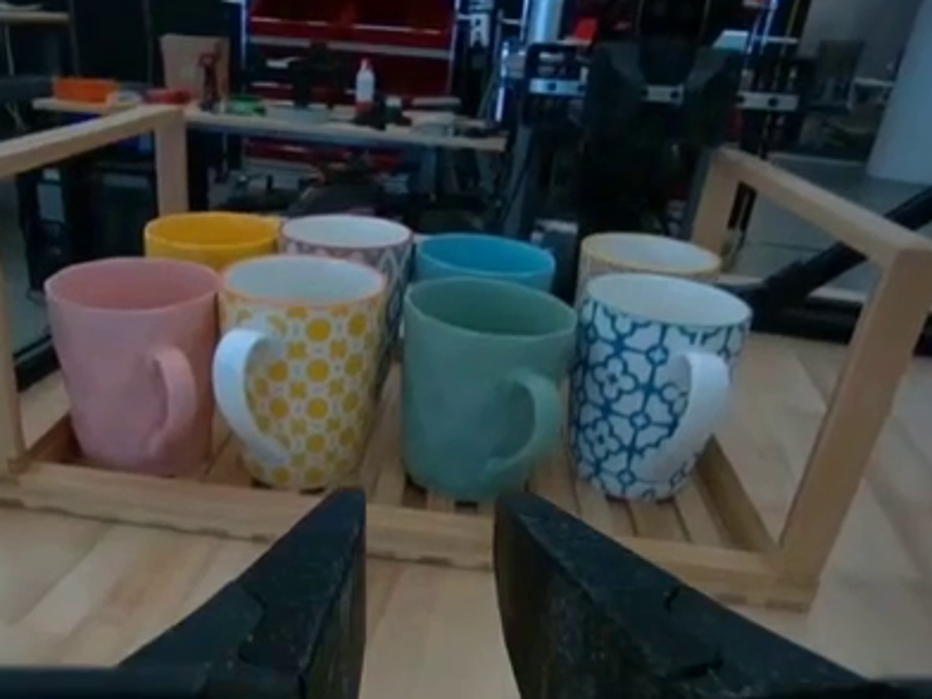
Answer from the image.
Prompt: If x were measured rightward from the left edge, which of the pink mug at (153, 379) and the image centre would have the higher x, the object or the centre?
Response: the centre

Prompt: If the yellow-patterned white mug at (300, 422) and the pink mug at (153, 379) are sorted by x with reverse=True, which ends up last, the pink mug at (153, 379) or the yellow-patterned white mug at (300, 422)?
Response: the pink mug

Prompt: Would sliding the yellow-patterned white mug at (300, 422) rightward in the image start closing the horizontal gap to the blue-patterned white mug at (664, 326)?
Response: yes

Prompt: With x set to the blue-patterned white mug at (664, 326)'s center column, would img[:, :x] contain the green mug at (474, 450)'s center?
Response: yes

